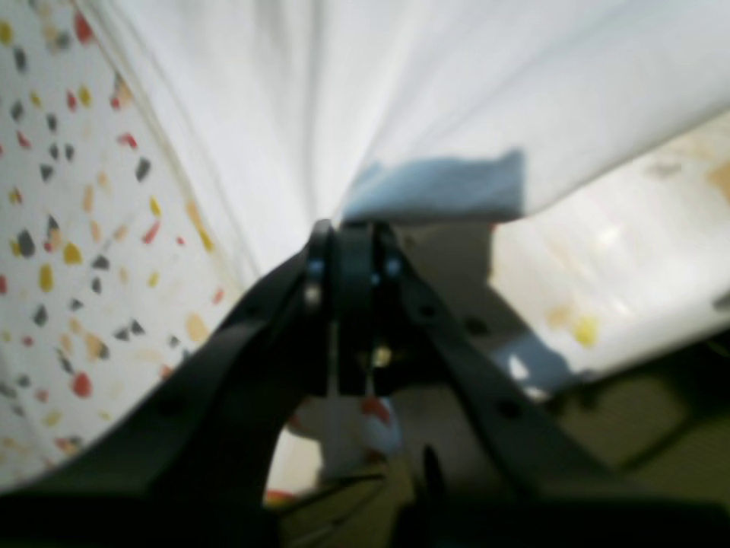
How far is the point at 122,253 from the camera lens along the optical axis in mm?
176

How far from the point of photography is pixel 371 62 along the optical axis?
13.2 cm

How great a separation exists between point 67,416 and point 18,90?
16.2 centimetres

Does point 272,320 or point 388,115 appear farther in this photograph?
point 388,115

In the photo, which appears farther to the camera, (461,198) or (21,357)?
(21,357)

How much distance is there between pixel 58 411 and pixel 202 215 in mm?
138

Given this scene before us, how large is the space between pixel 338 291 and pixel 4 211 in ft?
0.709

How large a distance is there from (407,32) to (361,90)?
0.070 feet

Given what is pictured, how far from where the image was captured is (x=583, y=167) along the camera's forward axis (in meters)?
0.108

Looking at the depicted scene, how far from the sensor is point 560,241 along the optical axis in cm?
11.9

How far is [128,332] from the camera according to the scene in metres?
0.179

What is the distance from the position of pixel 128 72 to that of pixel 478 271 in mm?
159

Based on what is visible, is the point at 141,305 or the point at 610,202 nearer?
the point at 610,202

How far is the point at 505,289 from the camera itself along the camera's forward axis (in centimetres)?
12.6

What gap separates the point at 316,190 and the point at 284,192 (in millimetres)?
12

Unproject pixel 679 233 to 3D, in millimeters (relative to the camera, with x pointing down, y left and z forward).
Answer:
(-10, -81, 109)

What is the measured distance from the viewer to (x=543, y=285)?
0.122 metres

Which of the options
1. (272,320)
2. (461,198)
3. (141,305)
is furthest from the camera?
(141,305)

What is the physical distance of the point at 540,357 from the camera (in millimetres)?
124

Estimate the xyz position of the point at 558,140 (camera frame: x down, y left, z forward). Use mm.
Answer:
(-34, -49, 108)

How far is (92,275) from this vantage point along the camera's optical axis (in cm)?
18.5

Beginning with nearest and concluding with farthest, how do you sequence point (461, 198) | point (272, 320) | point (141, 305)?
point (272, 320) < point (461, 198) < point (141, 305)

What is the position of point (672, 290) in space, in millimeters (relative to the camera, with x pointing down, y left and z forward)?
(4, -81, 111)
